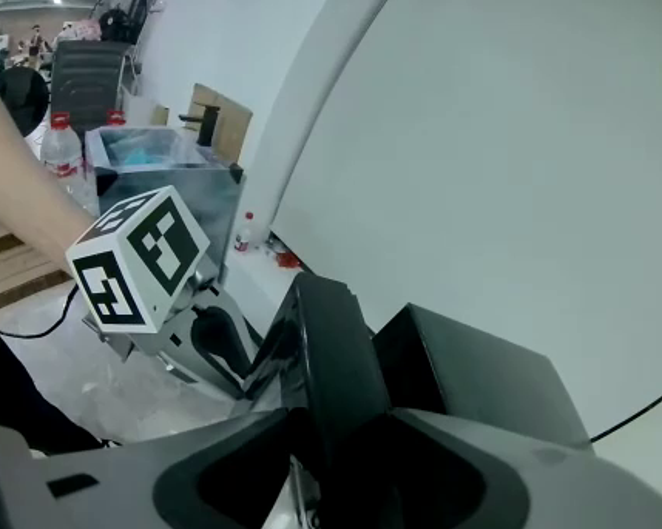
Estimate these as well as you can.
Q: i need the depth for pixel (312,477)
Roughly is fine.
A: 0.08 m
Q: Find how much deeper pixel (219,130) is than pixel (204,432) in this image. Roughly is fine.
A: 0.86 m
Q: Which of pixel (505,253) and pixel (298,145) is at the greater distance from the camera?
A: Pixel (298,145)
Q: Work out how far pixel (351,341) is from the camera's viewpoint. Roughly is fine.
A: 0.12 m
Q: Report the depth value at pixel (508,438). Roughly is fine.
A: 0.06 m
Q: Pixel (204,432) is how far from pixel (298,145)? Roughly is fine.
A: 1.09 m
